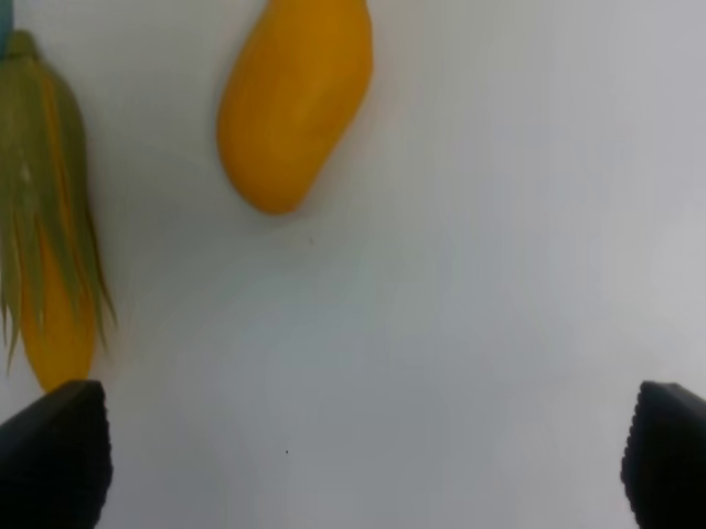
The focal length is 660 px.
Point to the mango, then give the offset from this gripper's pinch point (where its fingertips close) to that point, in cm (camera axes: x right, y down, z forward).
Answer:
(296, 93), offset (-3.1, -11.6, 20.5)

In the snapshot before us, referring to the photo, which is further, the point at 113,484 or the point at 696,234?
the point at 113,484

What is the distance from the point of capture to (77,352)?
1.210ft

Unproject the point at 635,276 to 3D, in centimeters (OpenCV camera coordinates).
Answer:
(15.3, 0.4, 35.9)

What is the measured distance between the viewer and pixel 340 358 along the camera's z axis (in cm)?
38.4

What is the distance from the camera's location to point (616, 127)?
14.02 inches

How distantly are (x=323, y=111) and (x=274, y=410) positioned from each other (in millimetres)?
176

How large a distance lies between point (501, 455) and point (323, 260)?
14.9 cm

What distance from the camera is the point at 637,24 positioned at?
352mm

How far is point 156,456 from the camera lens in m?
0.40

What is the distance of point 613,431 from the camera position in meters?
0.36

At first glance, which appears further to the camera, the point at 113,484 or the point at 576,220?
the point at 113,484

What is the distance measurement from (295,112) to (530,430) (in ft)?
0.70

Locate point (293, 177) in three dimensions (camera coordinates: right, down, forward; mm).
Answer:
(-29, -46, 339)

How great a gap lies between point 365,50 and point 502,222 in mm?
118

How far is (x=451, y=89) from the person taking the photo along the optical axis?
36.7 centimetres

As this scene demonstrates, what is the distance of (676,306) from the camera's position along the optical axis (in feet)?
1.17
